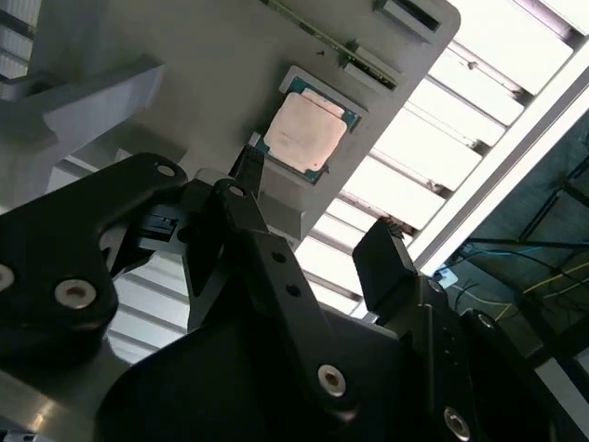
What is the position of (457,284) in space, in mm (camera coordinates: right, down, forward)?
(588, 228, 1328)

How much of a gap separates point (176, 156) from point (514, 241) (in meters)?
1.162

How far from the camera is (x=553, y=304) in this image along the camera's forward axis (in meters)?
1.366

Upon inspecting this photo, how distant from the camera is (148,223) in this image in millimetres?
100

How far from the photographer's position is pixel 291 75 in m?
0.218

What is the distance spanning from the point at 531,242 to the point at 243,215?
122.7 centimetres

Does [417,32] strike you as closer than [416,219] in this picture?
Yes

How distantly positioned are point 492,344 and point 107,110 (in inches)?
7.30

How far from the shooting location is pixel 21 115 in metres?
0.117

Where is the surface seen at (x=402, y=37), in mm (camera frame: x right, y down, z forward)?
(64, -108, 216)

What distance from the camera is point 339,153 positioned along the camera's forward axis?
253 mm

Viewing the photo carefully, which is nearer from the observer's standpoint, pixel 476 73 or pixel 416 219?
pixel 476 73

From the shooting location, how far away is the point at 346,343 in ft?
0.273

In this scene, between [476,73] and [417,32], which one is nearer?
[417,32]

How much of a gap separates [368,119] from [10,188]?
0.196m

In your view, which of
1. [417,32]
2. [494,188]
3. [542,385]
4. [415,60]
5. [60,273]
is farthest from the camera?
[494,188]

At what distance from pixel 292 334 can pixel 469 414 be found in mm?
39

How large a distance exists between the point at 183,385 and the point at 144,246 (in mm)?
51

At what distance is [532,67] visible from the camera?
0.758ft

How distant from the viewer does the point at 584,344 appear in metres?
1.074

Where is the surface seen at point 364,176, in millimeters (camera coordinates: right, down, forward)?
(51, -33, 269)

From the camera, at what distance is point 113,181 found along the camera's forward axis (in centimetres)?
9.2

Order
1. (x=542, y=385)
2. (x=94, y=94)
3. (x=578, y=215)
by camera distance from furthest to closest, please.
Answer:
(x=578, y=215) > (x=94, y=94) > (x=542, y=385)
